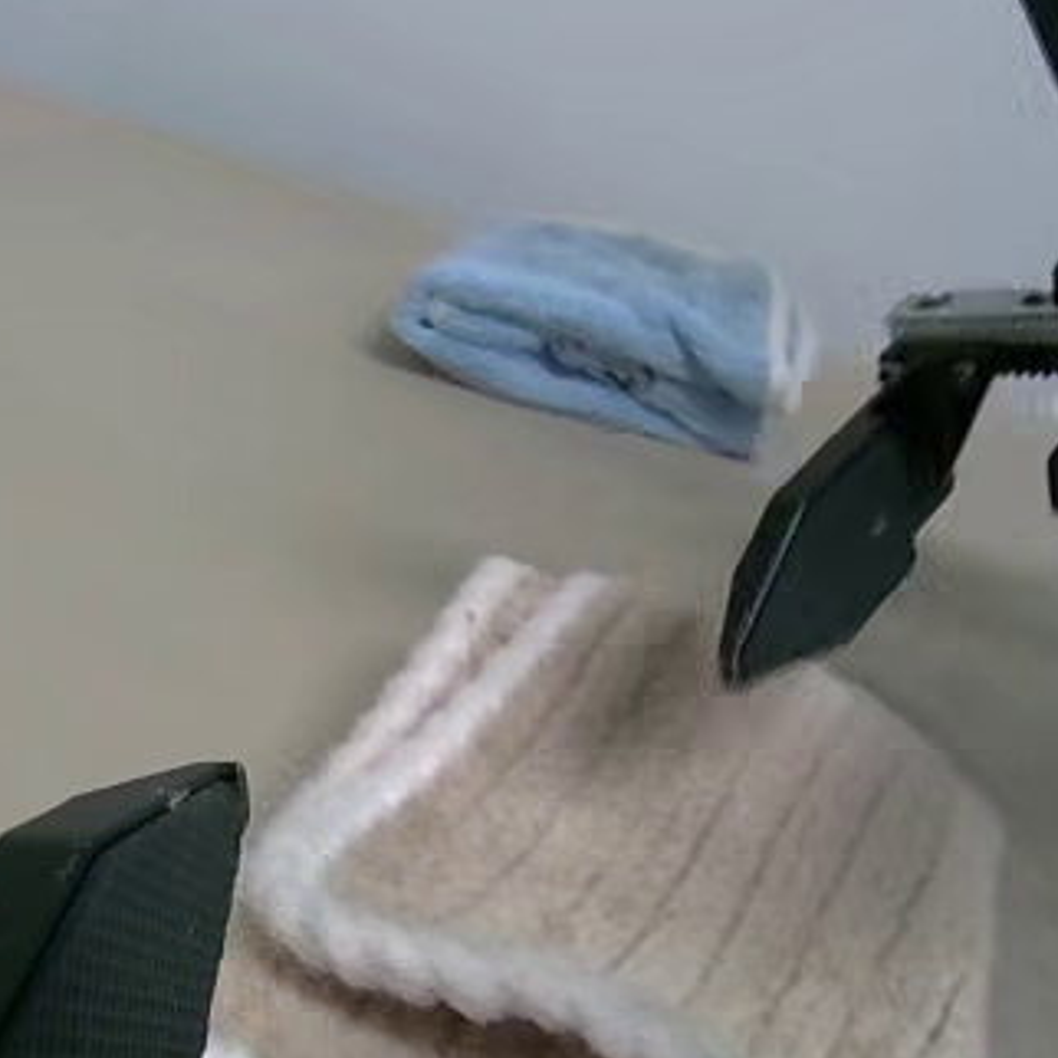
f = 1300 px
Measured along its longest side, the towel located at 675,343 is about 5.7 in.
